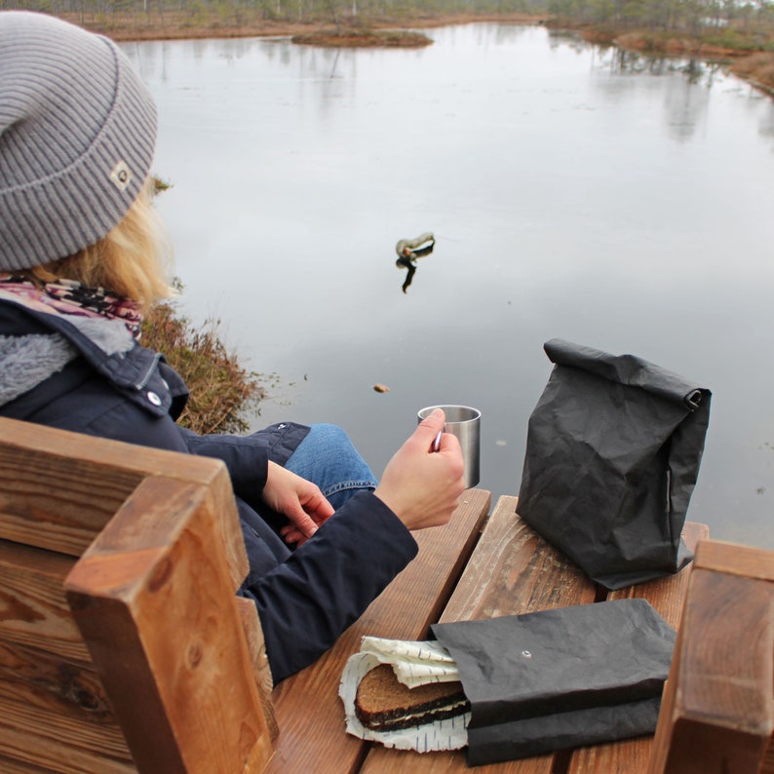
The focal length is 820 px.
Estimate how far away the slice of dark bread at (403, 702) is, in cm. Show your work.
Opposite edges: (354, 708), (461, 684)
Physical span: about 15.0 cm
Span in pixels = sqrt((461 - 354)^2 + (708 - 684)^2) = 110 px
Depth = focal length * physical span / span in pixels = 820 * 15.0 / 110 = 111.8 cm
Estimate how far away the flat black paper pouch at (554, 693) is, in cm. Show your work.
Opposite edges: (455, 664), (676, 635)
Physical span: about 30.5 cm
Span in pixels = sqrt((676 - 455)^2 + (664 - 635)^2) = 223 px
Depth = focal length * physical span / span in pixels = 820 * 30.5 / 223 = 112.2 cm
